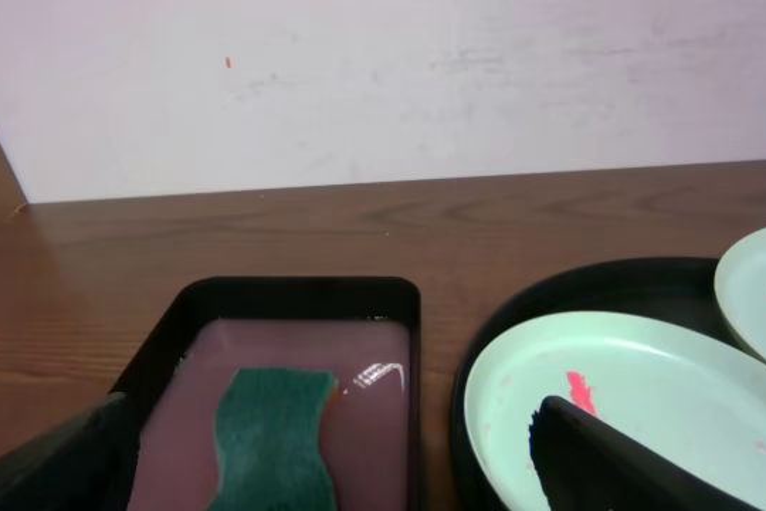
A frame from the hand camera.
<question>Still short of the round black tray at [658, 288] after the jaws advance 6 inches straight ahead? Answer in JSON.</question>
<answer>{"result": true}</answer>
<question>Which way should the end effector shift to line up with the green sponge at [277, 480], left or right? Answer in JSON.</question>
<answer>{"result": "left"}</answer>
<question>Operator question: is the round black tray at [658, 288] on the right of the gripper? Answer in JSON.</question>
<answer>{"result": true}</answer>
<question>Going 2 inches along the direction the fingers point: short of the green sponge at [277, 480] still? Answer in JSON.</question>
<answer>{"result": true}</answer>
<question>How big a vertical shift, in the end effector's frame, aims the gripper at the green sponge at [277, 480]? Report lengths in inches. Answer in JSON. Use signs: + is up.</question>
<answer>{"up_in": -5.2}</answer>
